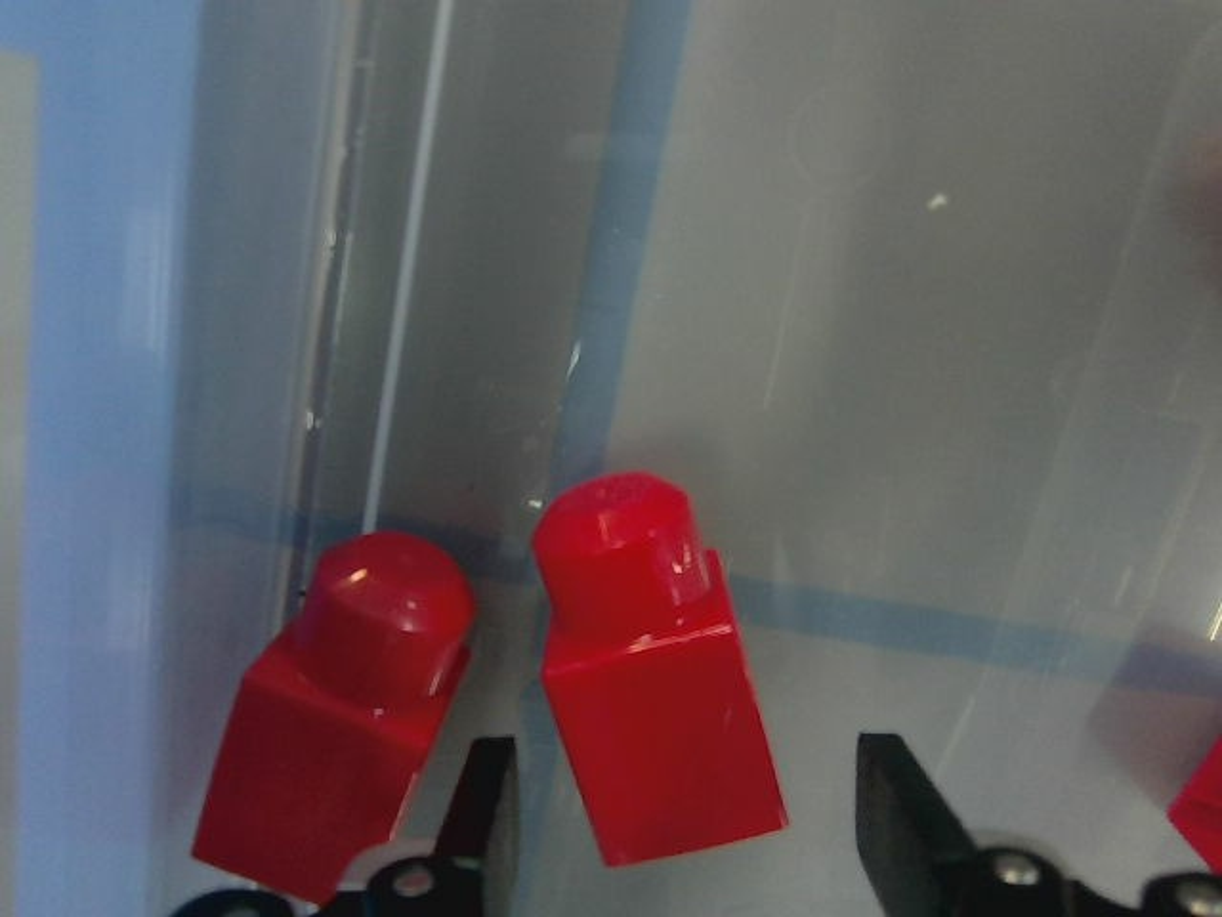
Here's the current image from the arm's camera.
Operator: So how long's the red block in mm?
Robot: ~63 mm.
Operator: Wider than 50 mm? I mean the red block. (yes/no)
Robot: No.
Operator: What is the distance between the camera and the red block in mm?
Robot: ~138 mm.
